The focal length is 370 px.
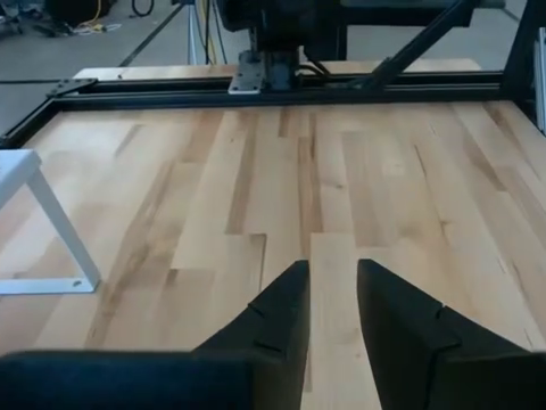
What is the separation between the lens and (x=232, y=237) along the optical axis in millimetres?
371

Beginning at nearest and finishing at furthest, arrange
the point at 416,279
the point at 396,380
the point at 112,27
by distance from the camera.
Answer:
the point at 396,380, the point at 416,279, the point at 112,27

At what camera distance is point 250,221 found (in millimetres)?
386

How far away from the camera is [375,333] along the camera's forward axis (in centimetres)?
8.6

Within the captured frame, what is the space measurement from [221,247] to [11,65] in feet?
12.16

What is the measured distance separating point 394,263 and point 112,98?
0.51 metres

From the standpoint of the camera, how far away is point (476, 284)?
0.30 meters

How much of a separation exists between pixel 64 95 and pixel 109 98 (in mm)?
82

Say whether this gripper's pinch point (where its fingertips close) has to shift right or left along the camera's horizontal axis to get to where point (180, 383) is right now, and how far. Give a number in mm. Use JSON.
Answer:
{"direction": "left", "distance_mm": 28}

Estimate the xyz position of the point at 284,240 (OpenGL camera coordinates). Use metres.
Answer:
(0.012, -0.035, -0.360)

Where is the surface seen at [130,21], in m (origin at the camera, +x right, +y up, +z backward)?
(-1.500, 1.942, -4.019)

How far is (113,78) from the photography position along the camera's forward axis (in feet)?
2.22

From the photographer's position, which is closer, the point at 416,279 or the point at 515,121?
the point at 416,279

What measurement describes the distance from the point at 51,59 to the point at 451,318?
388.0cm

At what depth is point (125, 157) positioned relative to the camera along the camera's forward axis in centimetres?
49.8

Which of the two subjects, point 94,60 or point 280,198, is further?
point 94,60

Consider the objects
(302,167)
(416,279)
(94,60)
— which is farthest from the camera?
(94,60)

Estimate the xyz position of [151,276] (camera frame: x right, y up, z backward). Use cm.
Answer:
(-10.9, -6.5, -34.3)

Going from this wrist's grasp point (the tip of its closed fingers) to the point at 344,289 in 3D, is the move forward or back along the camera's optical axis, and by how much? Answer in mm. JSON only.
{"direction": "forward", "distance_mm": 202}

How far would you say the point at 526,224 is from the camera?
0.35m

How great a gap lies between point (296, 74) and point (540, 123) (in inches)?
13.94

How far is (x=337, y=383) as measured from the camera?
25.3 centimetres

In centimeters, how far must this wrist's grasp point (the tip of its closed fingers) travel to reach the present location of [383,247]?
25.0

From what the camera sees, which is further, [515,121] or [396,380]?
[515,121]

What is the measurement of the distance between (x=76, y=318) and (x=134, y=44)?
358.5 centimetres

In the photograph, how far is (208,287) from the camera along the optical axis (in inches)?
12.86

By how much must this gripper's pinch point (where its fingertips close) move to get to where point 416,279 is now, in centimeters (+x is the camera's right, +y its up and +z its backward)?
(10.7, -4.5, -20.3)
